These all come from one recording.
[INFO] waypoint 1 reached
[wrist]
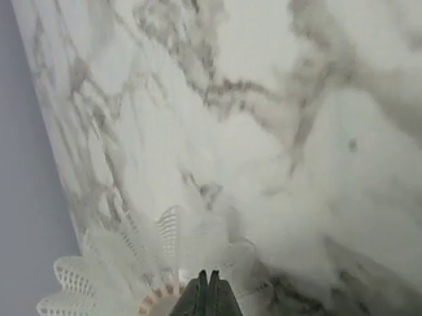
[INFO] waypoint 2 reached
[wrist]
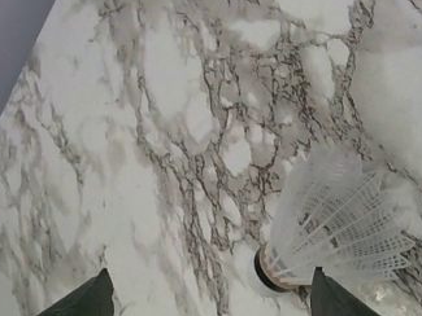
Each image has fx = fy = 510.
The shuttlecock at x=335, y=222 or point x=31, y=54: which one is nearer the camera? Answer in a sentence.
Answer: The nearer one is the shuttlecock at x=335, y=222.
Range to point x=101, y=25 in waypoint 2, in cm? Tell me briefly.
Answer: 43.8 centimetres.
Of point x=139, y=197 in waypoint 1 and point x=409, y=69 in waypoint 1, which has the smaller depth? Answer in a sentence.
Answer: That's point x=409, y=69 in waypoint 1.
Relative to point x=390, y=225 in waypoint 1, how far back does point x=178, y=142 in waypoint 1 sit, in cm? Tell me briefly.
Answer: Just about 9.3 centimetres.
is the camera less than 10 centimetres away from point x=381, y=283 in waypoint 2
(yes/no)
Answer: no
